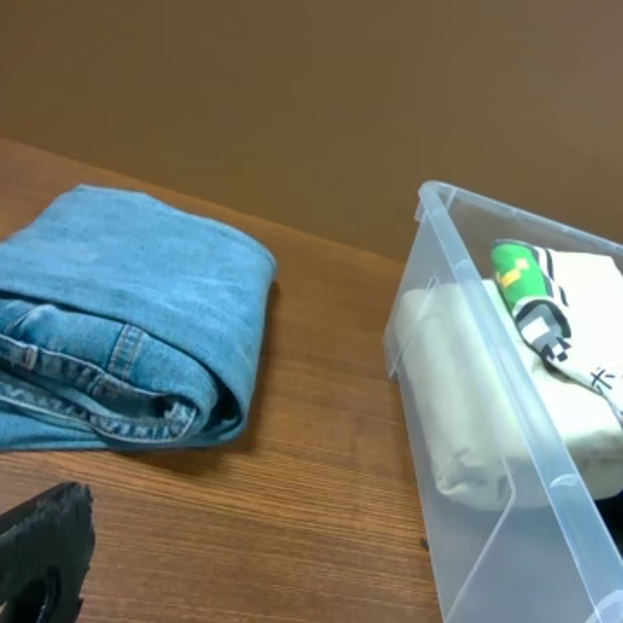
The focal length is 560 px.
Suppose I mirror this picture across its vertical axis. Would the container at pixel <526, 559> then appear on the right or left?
Left.
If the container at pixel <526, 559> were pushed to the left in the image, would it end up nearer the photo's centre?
Yes.
